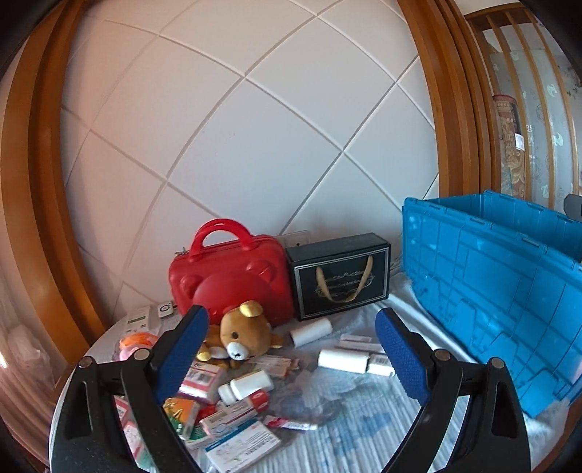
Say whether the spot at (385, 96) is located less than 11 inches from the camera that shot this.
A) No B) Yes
A)
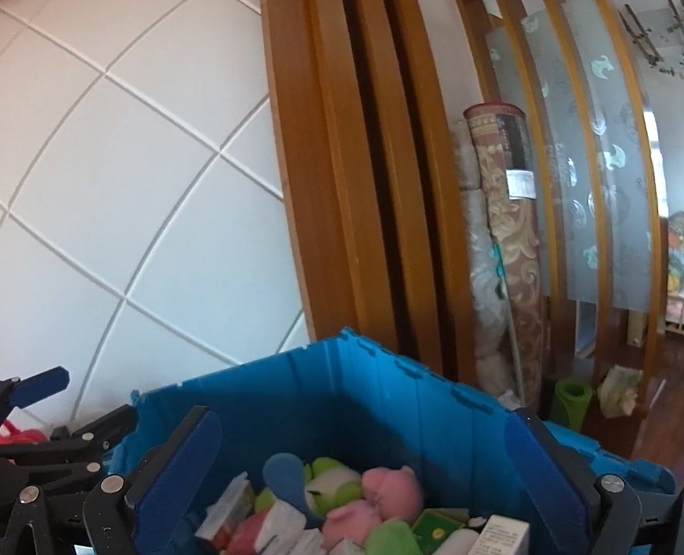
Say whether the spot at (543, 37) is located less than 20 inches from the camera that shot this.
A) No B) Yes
A)
